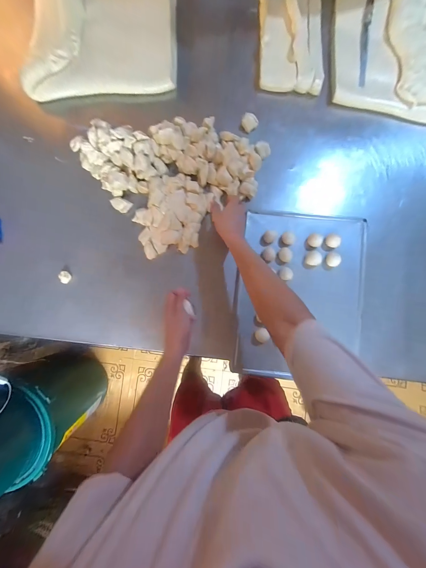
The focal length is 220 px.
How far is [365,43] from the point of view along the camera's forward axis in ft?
1.97

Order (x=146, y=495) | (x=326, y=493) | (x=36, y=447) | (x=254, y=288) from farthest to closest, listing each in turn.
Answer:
(x=36, y=447) > (x=254, y=288) > (x=146, y=495) > (x=326, y=493)

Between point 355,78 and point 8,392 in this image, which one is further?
point 8,392

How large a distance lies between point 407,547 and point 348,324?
47.4cm

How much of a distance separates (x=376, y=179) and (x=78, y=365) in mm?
1589

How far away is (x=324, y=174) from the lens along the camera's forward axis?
0.66m

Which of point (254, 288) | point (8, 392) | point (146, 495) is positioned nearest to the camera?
point (146, 495)

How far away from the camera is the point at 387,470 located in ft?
0.61

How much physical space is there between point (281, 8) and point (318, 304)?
32.59 inches

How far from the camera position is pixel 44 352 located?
3.751ft

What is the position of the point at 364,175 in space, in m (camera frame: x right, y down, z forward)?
(0.418, -0.300, 0.598)

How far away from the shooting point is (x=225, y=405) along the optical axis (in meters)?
0.67

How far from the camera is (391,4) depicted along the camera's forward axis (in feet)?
1.97

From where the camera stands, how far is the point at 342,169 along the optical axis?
2.046 ft

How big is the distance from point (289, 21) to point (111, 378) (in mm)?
1829

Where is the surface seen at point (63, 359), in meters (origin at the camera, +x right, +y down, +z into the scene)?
(-0.825, 0.418, 1.191)

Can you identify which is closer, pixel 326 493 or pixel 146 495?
pixel 326 493

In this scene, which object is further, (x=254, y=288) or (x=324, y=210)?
(x=324, y=210)

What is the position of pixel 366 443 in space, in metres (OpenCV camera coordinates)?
(0.149, 0.156, 0.210)

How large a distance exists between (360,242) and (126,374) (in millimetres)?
1492

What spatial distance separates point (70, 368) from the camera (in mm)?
1216

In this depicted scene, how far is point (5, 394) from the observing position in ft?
2.61

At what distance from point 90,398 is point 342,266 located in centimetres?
147.0
